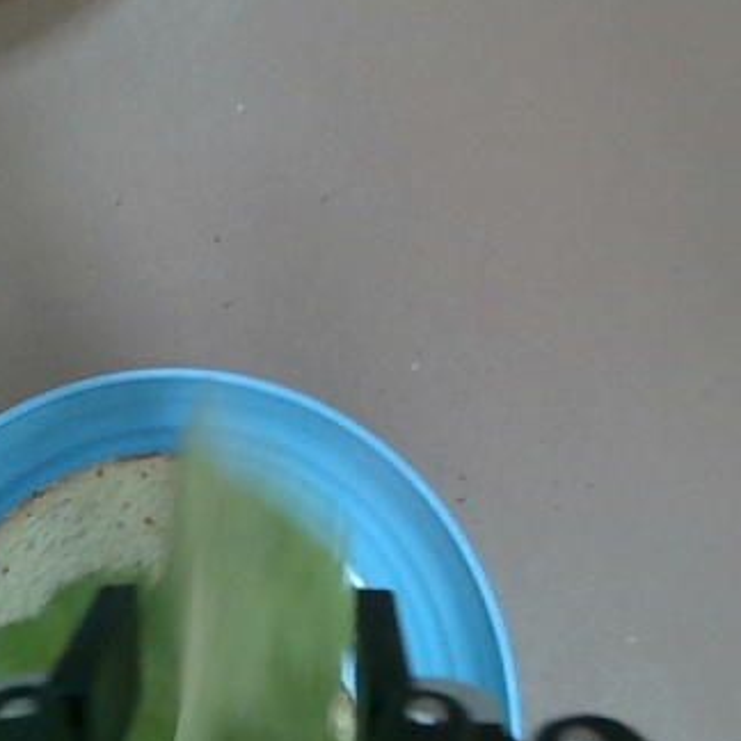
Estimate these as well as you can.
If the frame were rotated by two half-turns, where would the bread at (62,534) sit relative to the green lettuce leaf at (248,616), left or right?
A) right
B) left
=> B
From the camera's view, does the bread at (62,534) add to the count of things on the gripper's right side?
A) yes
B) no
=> B
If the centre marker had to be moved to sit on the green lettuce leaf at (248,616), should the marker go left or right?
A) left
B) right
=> A
